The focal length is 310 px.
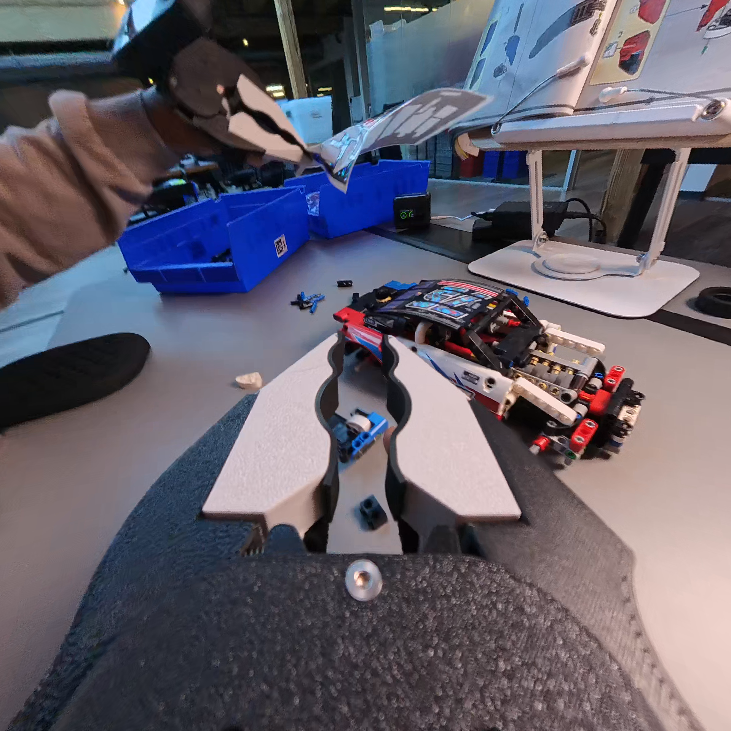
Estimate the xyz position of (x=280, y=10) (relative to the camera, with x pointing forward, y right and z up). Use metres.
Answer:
(4.124, -1.144, 4.775)

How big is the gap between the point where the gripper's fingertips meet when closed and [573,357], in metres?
0.223

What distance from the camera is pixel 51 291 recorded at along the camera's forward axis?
2546 mm

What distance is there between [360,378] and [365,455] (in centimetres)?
8.8

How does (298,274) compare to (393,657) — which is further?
(298,274)

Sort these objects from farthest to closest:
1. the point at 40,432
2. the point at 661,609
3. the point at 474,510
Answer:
the point at 40,432 → the point at 661,609 → the point at 474,510

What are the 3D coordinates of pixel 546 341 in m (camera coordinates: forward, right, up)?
(0.225, 0.133, 0.018)

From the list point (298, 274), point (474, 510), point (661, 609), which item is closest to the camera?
point (474, 510)

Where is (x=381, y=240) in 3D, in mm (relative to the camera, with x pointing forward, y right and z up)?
(613, 32, 250)

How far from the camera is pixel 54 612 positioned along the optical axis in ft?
0.560

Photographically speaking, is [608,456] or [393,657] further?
[608,456]

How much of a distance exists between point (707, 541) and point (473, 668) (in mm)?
203

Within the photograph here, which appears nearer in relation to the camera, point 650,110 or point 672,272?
point 650,110

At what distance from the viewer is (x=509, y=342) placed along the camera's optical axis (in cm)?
22.3

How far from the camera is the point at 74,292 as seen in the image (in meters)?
0.608

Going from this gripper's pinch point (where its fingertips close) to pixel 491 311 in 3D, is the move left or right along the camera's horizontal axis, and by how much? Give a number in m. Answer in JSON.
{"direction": "right", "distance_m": 0.095}

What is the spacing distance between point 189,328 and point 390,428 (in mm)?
336

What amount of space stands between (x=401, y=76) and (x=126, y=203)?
20.000 feet

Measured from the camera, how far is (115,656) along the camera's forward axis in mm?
43

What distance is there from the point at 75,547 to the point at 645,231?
3110mm

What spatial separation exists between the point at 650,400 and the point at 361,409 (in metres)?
0.216

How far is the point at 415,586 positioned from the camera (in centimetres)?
4.9

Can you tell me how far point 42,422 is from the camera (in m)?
0.303

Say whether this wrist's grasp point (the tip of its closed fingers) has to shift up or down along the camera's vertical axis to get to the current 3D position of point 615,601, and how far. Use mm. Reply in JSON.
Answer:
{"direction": "down", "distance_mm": 53}

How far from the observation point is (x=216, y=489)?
0.067m

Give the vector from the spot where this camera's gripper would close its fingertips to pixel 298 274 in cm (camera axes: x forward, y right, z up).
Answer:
(37.5, -11.6, 14.2)

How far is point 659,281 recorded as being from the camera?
35.3 cm
